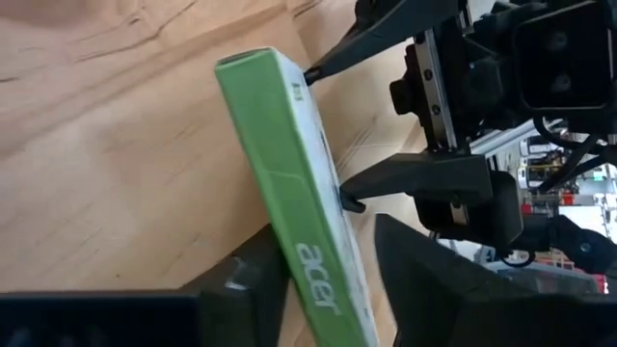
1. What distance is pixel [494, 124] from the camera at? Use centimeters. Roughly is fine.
17cm
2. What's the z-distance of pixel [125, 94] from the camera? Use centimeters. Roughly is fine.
10cm
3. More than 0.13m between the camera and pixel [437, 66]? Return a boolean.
True
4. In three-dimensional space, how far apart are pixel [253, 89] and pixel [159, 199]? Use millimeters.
55mm
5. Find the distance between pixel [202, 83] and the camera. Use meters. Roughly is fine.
0.12m
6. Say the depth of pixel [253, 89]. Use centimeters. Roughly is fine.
8cm
